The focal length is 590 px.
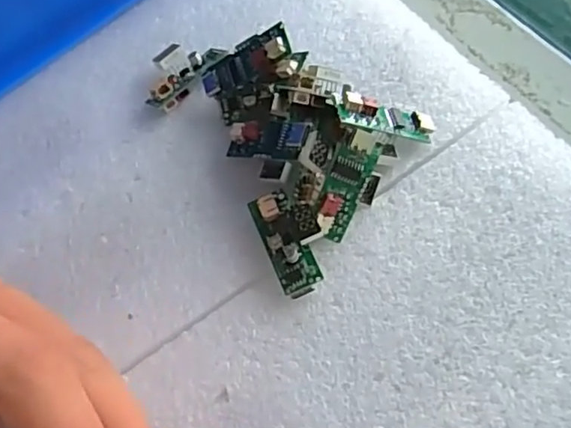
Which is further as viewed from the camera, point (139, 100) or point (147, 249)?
point (139, 100)

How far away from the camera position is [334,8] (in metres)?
0.26

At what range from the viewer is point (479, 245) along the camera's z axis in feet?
0.67

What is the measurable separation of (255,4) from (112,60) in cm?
6.8

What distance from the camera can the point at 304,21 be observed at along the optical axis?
0.852 ft

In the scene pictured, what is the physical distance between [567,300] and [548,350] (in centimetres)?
1.9

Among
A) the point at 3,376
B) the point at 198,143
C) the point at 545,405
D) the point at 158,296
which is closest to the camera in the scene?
the point at 3,376

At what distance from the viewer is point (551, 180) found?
21.1 centimetres

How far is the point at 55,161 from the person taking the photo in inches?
9.38

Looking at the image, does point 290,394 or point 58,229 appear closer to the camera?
point 290,394

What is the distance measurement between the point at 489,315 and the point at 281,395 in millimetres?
73

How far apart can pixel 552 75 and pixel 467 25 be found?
0.05 metres

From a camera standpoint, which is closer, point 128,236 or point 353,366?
point 353,366

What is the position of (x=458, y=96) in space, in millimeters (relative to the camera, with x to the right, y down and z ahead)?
(67, -46, 231)

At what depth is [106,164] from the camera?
0.23 metres

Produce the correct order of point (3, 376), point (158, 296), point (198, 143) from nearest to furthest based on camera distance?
1. point (3, 376)
2. point (158, 296)
3. point (198, 143)

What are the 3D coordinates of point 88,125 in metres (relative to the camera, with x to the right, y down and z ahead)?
(-0.081, -0.036, 0.244)

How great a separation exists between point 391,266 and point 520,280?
1.69 inches

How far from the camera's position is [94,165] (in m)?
0.23

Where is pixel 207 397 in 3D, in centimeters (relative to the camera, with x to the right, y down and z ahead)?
(-2.5, 5.9, 19.1)

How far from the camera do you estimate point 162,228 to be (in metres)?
0.22

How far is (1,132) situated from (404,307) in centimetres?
17.8

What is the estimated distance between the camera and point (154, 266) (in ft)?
0.70
